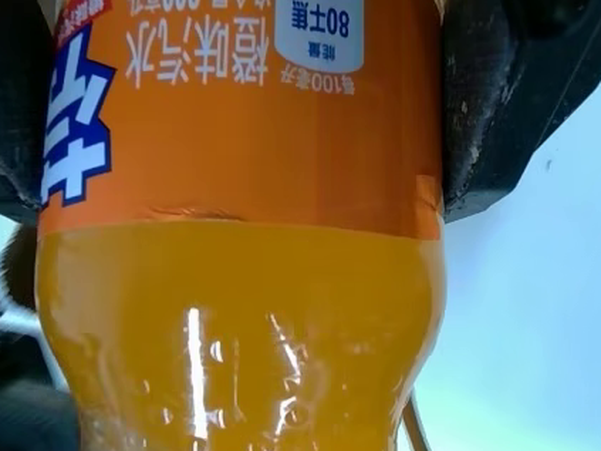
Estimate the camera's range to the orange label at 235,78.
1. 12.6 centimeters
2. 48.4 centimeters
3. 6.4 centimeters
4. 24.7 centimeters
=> 3
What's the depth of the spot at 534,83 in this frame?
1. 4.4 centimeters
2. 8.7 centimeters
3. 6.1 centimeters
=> 3
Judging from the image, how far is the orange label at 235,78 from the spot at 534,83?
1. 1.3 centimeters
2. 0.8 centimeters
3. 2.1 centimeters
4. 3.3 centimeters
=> 4
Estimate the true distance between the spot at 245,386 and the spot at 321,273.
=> 1.6 centimeters.
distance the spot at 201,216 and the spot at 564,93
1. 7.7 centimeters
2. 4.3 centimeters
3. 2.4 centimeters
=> 2
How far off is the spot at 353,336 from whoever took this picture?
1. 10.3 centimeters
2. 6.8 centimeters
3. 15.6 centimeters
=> 2
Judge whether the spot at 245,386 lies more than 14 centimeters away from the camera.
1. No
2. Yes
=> 1
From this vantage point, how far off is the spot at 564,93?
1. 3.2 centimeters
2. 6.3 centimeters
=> 2
